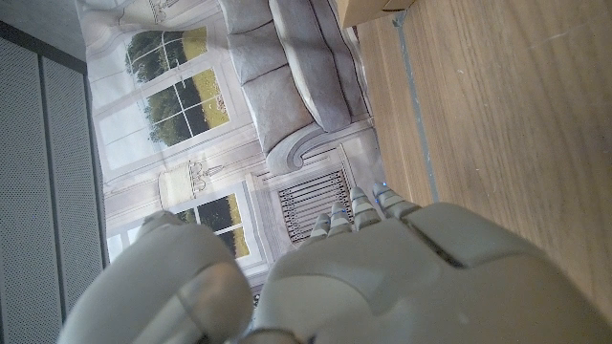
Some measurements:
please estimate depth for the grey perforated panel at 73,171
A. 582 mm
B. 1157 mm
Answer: B. 1157 mm
